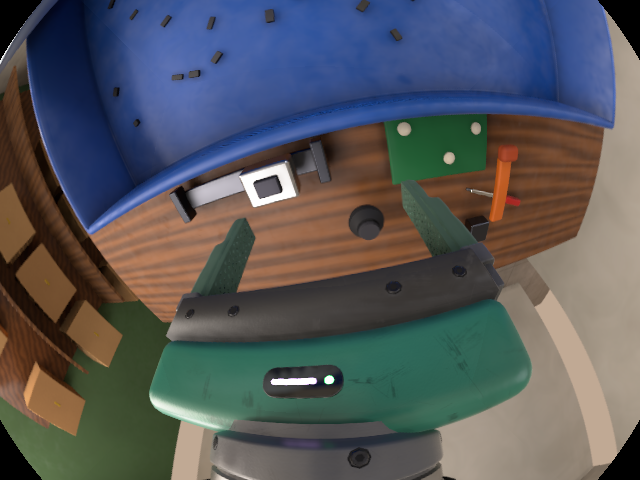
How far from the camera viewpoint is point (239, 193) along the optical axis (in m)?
0.382

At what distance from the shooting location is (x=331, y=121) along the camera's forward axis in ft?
0.530

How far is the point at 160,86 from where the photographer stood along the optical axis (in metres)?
0.235

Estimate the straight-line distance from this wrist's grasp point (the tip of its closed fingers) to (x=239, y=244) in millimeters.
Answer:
61

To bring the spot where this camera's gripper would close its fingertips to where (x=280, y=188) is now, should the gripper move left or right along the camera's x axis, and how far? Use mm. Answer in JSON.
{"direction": "left", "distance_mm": 53}

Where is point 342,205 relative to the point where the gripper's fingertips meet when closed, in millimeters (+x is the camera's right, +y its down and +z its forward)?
(39, -43, 248)

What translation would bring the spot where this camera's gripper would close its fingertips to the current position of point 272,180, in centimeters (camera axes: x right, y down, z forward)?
(-6.2, -5.5, 11.7)

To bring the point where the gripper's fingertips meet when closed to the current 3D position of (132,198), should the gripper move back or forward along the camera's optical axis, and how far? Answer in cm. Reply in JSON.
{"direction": "forward", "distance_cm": 4.6}

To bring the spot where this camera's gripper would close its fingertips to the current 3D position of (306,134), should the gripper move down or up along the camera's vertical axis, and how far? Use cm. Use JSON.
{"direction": "up", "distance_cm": 6.7}

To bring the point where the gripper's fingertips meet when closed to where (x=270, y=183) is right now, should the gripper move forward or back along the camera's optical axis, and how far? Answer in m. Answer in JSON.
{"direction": "forward", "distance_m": 0.119}

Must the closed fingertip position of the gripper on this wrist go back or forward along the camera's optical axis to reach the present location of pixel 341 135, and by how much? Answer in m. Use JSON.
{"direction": "forward", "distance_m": 0.171}

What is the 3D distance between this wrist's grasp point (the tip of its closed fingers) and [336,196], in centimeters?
24.5

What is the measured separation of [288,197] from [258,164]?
63 millimetres

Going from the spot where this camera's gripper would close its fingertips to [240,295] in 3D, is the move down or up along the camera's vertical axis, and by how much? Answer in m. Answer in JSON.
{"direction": "down", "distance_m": 0.039}

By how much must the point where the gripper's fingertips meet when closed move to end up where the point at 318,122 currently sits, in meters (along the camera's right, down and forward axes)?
(-0.004, -0.075, 0.011)

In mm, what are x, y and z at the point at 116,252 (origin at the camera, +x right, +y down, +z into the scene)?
(-621, 38, 472)

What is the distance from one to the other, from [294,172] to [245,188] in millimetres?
70

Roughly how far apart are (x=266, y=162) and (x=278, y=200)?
0.179 feet

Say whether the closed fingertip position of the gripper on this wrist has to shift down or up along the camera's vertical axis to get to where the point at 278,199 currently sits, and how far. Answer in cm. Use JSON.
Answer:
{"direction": "up", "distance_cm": 3.5}

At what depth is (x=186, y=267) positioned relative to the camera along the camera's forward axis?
498mm
